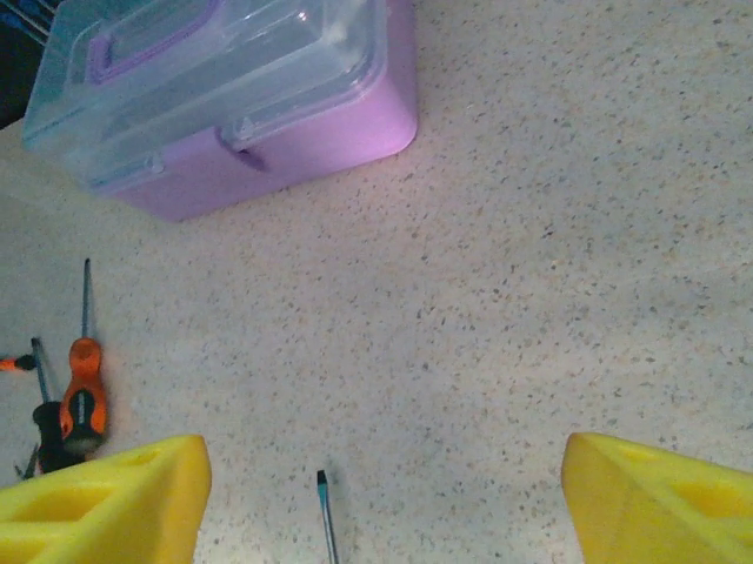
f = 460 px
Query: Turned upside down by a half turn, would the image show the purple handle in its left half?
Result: no
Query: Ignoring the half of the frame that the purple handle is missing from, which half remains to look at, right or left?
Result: left
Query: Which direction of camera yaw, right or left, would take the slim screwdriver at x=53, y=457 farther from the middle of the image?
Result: right
